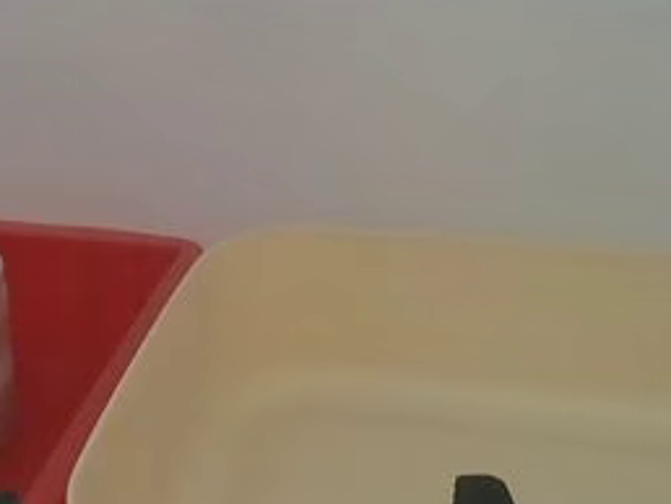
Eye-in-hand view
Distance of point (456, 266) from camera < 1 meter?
Yes.
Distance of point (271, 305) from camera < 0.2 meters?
No.
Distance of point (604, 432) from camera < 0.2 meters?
No.
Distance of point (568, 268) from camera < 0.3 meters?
No.
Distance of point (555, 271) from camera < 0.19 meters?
No.
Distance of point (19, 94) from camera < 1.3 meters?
Yes.
